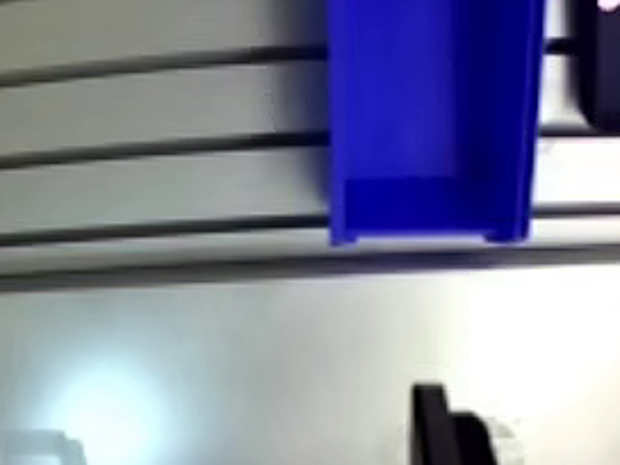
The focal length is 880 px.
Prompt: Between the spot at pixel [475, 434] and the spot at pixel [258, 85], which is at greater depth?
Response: The spot at pixel [258, 85]

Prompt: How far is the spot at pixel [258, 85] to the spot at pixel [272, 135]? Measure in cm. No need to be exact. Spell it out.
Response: Three centimetres

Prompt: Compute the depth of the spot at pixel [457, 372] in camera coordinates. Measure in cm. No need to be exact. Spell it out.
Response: Fifty-four centimetres

